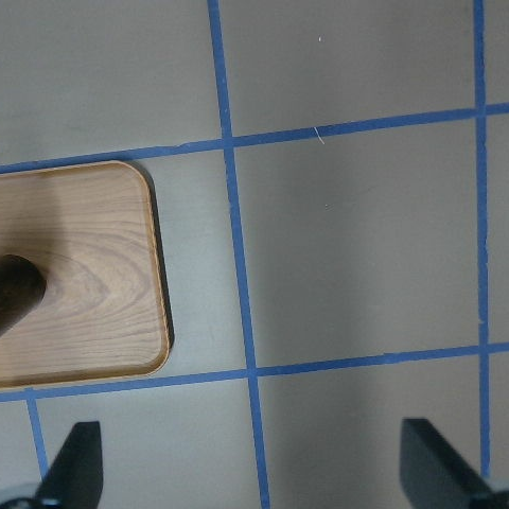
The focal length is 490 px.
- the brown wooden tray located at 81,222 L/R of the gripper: Left.
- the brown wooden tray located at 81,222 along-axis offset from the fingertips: 34.3 centimeters.
